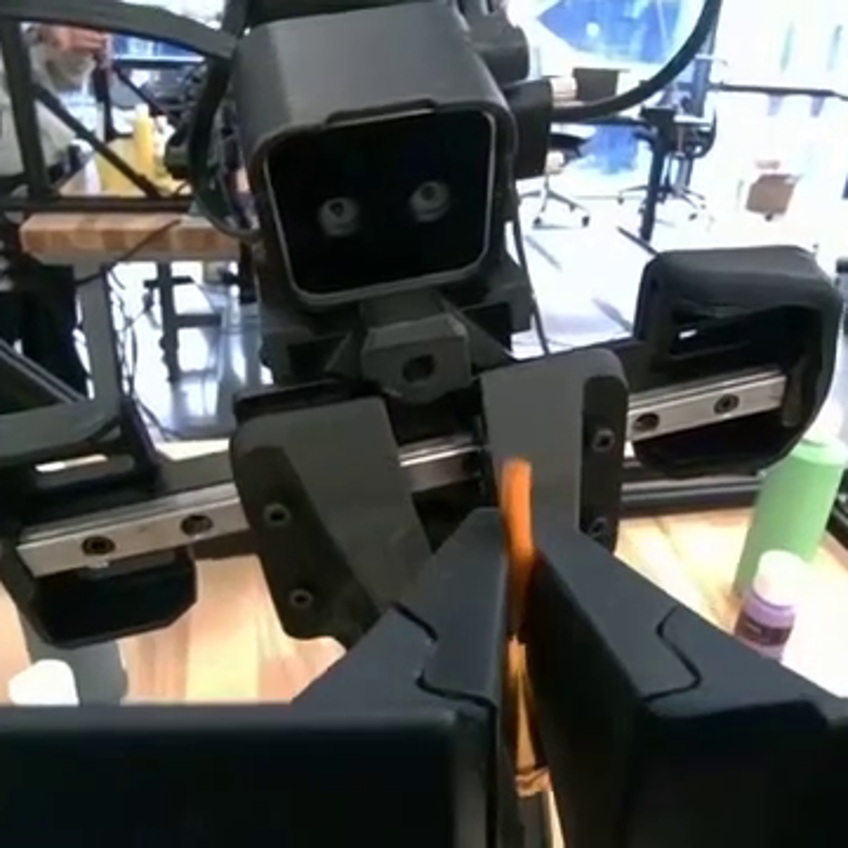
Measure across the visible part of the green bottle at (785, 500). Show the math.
Real size: about 4.7 cm
Edge pixels: (760, 493), (827, 514)
Size in pixels = sqrt((827 - 760)^2 + (514 - 493)^2) = 70 px
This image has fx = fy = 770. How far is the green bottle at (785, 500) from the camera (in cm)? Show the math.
Depth = focal length * real size / size in pixels = 770 * 4.7 / 70 = 51.7 cm
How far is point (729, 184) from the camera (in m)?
4.91
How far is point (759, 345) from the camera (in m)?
0.18
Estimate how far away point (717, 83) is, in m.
4.66
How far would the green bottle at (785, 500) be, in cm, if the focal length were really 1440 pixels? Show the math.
Depth = focal length * real size / size in pixels = 1440 * 4.7 / 70 = 96.7 cm
